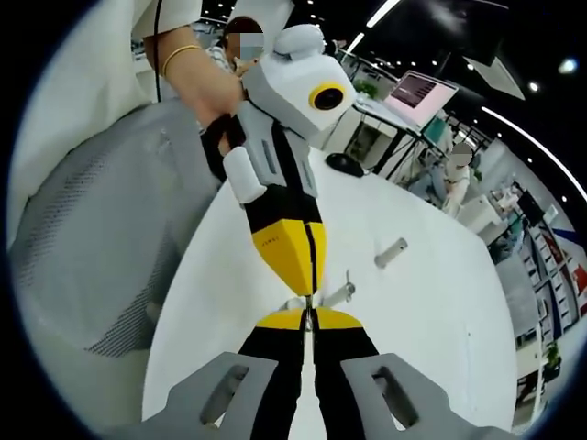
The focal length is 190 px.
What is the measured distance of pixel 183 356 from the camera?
5.26 inches

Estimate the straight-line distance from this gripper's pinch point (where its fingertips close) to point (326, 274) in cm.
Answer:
14.5

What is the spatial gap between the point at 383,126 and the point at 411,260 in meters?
1.88

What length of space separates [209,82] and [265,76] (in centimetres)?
6.0

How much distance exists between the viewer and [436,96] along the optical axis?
447mm

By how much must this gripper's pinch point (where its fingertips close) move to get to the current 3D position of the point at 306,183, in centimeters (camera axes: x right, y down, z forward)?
(-0.2, -9.3, 2.4)

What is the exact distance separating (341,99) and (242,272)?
210mm

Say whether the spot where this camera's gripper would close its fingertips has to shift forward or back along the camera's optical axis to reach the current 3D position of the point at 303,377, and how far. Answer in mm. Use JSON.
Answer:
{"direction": "forward", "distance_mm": 39}

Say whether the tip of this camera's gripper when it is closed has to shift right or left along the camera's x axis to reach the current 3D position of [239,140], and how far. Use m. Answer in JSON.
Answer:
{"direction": "left", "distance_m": 0.042}

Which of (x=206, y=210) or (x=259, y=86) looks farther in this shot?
(x=206, y=210)

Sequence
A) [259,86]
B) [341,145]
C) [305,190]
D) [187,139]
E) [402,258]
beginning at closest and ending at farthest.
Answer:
[259,86] → [305,190] → [187,139] → [402,258] → [341,145]

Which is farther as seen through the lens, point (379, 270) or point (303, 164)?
point (379, 270)

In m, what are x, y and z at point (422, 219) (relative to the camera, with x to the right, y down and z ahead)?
(0.353, -0.011, 0.506)

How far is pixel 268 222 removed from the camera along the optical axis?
10.3 cm

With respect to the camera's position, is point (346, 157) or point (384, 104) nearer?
point (346, 157)

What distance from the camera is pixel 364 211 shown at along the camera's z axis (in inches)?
15.99

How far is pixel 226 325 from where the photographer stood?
6.90 inches

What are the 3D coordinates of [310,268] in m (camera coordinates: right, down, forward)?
(0.004, 0.026, 0.112)

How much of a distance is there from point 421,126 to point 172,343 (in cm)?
77.7

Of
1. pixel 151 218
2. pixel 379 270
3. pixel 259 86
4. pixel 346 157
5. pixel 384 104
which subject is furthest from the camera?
pixel 384 104

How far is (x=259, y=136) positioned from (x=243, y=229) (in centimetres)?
17.8

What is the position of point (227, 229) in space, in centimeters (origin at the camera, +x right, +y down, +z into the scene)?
(-10.6, 0.9, 25.4)

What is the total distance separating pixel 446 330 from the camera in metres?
0.27

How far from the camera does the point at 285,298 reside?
8.82 inches

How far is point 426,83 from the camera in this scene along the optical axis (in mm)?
487

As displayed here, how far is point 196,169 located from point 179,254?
12.8 cm

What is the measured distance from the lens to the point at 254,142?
0.10 meters
